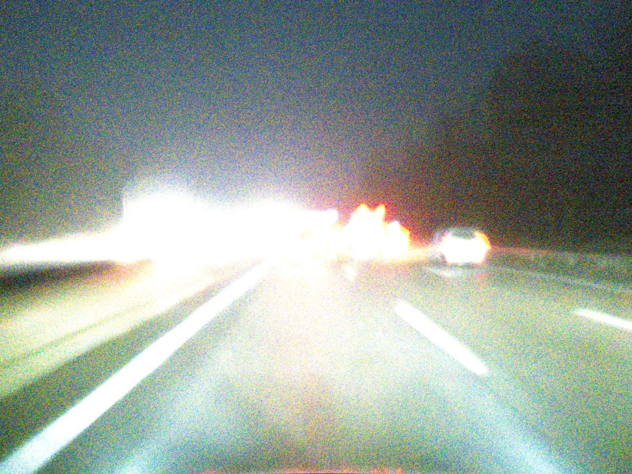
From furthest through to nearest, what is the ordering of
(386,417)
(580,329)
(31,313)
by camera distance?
(580,329) → (31,313) → (386,417)

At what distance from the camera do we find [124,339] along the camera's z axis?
9.47m

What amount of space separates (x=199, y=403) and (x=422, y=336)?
4.93 m

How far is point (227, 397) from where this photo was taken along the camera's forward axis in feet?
20.2

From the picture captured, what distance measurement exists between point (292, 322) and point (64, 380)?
4.94m

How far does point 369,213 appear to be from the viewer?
73.4m

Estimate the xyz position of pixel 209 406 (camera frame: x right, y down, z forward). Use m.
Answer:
(-0.97, 1.48, 5.84)

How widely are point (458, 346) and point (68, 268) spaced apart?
8.80 m

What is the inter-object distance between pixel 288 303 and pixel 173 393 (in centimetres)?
796

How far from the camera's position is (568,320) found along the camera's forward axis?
12.1 m

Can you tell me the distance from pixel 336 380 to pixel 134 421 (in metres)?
2.36

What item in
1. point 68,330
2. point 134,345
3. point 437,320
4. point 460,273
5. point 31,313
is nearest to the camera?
point 31,313

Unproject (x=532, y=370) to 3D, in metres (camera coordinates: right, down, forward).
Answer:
(2.59, 1.52, 7.62)

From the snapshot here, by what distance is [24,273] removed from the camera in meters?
12.0

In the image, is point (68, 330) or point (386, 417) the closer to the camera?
point (386, 417)

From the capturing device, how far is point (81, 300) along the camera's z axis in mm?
8274

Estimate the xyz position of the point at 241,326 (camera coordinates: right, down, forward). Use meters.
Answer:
(-1.29, 1.48, 11.11)

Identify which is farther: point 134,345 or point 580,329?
point 580,329

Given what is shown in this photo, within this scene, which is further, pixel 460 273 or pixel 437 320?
pixel 460 273

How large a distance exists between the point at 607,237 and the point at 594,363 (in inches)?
1749

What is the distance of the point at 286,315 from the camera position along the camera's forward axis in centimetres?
1229

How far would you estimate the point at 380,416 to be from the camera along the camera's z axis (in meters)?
5.73

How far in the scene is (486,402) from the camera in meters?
6.06
